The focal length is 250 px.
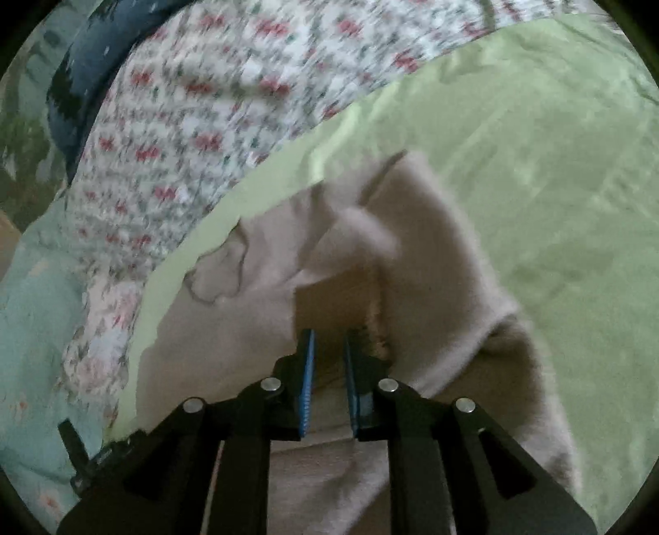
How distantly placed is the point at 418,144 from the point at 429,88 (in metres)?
0.12

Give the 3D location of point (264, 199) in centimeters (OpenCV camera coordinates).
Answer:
(-8.1, -9.7, 31.1)

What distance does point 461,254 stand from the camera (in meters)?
0.11

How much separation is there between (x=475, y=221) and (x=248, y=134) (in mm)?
345

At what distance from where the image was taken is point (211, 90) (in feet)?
0.87

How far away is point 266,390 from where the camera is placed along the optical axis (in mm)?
75

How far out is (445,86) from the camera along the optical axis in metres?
0.20

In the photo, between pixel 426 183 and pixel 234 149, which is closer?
pixel 426 183

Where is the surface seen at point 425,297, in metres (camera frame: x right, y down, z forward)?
(0.047, 0.011, 0.115)

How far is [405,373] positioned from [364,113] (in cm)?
30.2

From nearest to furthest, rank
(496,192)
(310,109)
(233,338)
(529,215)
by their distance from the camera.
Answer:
(529,215) < (496,192) < (233,338) < (310,109)

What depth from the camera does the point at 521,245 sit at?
0.10 metres

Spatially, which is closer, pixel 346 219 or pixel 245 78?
pixel 346 219

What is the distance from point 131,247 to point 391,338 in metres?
0.60

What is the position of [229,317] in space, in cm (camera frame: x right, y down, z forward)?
(-10.0, 4.4, 24.4)

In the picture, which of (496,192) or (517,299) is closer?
(517,299)

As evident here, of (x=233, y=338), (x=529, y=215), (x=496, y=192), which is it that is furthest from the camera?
(x=233, y=338)

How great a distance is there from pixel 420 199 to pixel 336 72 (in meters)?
0.27

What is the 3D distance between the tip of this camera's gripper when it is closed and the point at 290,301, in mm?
84

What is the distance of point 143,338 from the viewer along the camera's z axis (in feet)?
1.32

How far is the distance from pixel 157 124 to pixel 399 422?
458 mm

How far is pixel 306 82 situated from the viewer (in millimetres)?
277

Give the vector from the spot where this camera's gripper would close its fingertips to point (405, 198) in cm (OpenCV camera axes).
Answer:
(5.0, -8.6, 2.7)

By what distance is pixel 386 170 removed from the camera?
0.19 metres

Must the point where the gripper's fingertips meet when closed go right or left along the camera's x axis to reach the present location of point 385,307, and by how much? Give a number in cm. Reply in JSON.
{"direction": "right", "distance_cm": 3.0}

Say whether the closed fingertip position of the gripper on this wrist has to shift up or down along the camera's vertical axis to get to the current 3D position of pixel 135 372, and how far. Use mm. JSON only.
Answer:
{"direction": "down", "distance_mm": 162}

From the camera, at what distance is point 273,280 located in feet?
0.77
